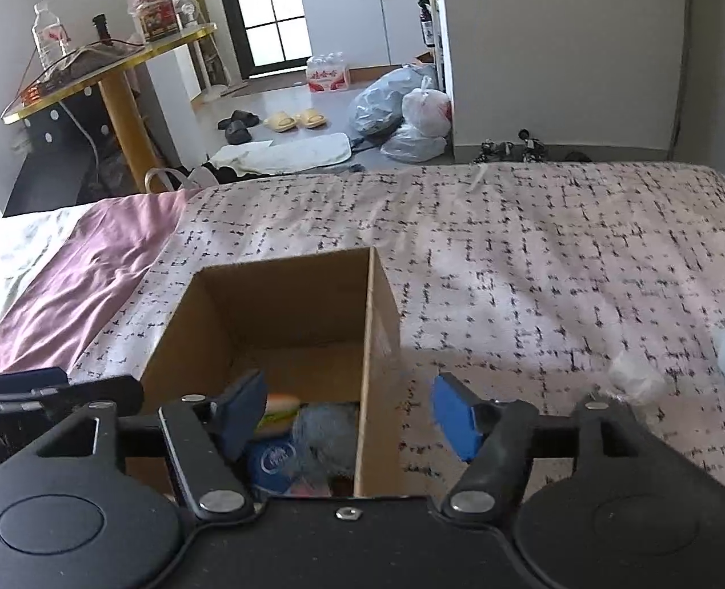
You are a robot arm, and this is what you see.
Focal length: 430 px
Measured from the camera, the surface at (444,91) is 63 inches away.
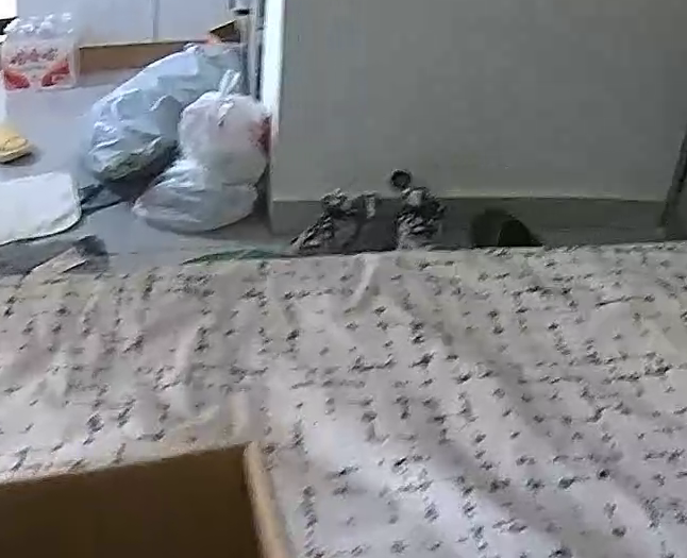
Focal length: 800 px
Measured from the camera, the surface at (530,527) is 16 inches away.
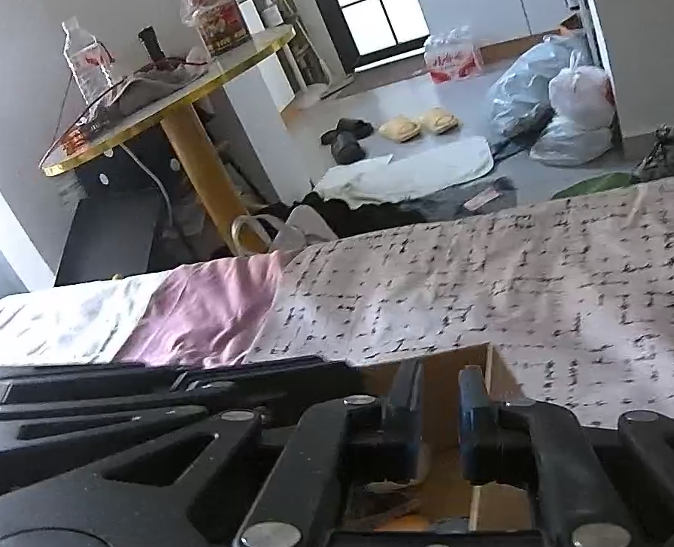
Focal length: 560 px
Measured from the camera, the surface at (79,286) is 43 inches away.
